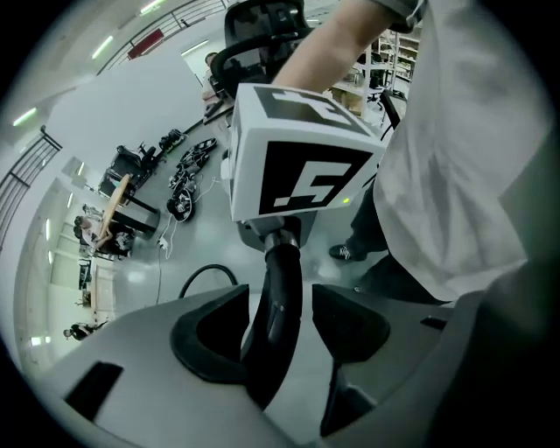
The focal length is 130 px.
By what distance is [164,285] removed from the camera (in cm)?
120.2

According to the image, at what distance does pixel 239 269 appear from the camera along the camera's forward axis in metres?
1.075

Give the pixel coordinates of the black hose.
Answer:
[278,297]

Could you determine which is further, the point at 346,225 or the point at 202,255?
the point at 202,255

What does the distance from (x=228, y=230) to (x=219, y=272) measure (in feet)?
1.338

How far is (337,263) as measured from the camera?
906 mm

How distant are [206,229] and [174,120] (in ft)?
11.325

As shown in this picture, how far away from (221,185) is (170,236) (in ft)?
3.198

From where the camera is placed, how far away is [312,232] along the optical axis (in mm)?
1031

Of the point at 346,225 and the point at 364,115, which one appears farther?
the point at 364,115

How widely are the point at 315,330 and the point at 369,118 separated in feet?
9.701

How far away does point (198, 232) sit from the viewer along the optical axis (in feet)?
4.413

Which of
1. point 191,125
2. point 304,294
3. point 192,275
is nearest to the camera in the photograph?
point 304,294

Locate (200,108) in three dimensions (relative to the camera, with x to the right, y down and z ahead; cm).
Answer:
(-206.5, -297.2, 251.2)

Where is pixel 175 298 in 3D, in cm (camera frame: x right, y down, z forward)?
(-114.7, 84.9, 110.9)

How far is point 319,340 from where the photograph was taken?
0.733 metres

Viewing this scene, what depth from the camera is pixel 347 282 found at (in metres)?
0.842

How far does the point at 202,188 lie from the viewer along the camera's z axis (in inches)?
63.44
